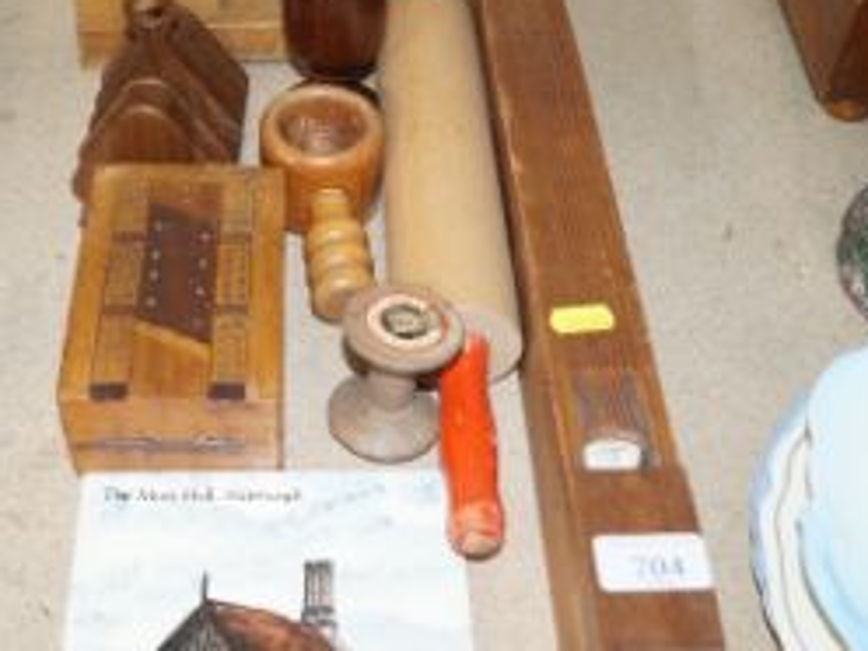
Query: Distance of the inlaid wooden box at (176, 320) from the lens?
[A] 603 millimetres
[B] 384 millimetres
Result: A
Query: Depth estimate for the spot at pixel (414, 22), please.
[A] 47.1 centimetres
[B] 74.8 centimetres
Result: B
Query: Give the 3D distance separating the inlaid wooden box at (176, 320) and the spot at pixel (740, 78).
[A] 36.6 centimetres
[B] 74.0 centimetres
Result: A
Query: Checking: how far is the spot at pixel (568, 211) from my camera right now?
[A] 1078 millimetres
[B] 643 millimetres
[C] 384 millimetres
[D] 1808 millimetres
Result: B
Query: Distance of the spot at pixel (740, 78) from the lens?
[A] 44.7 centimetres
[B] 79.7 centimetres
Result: B
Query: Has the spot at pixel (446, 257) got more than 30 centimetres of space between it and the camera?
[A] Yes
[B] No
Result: A
